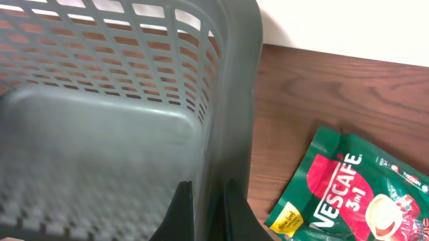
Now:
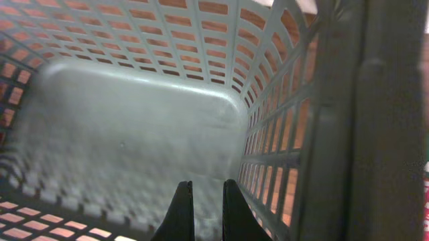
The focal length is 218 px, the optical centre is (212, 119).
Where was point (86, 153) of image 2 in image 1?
[61, 180]
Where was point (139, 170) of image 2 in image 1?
[113, 190]
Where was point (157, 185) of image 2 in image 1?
[132, 203]
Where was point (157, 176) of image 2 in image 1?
[132, 194]
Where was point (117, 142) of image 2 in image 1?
[91, 167]
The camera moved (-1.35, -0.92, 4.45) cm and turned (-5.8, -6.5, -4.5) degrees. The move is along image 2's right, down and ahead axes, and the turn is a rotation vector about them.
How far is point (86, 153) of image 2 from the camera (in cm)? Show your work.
Same point in image 1: (61, 180)
Lens distortion: small
With the camera's turn undone = (61, 180) rotated by (5.8, 6.5, 4.5) degrees = (94, 144)
Shift in y = 144 - 153 = -9 px, too small to triangulate
Estimated depth ≈ 32.1 cm
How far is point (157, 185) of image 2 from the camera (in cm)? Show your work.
Same point in image 1: (132, 203)
Lens distortion: small
With the camera's turn undone = (132, 203) rotated by (5.8, 6.5, 4.5) degrees = (156, 171)
Shift in y = 171 - 185 = -14 px
Pixels from centre = 171 - 119 = 52 px
Depth = (focal length * move down - pixels from centre * move ahead) / shift = (218 * (-0.92) - 52 * 4.45) / (-14) = (-200.56 - 231.4) / (-14) = -431.96 / (-14) = 30.9 cm
